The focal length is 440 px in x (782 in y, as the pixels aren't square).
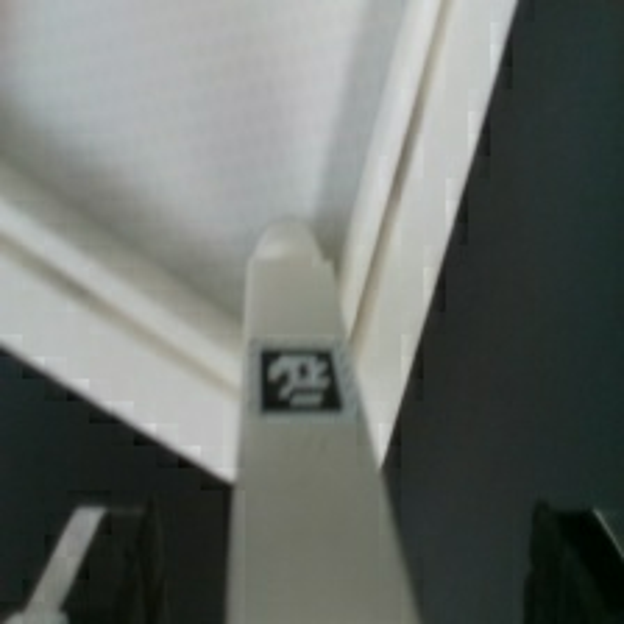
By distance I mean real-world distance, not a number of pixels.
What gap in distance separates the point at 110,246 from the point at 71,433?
0.060m

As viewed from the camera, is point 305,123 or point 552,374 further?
point 552,374

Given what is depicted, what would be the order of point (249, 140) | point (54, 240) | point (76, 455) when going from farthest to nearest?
1. point (76, 455)
2. point (249, 140)
3. point (54, 240)

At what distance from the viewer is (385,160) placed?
0.546 feet

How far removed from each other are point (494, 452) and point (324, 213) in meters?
0.112

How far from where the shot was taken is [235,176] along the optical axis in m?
0.192

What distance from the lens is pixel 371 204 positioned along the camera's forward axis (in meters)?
0.169

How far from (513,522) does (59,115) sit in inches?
9.49

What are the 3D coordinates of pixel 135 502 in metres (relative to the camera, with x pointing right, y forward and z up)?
(-0.088, 0.215, -0.054)

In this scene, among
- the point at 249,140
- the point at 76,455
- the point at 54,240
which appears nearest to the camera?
the point at 54,240

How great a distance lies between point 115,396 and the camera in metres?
0.178

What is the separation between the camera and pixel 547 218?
0.670 feet

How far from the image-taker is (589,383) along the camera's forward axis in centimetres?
22.0

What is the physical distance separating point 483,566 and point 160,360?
17.5 cm

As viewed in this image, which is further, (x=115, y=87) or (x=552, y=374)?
(x=552, y=374)

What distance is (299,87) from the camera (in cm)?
18.7

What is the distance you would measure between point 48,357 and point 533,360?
21.6 centimetres

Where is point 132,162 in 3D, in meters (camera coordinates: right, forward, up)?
(-0.079, 0.189, 0.035)

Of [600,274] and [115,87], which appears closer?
[115,87]

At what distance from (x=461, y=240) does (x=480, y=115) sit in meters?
0.045

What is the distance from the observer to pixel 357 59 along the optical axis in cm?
18.6

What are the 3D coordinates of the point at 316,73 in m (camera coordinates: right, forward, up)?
(0.000, 0.186, 0.056)

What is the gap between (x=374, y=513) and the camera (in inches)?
3.32
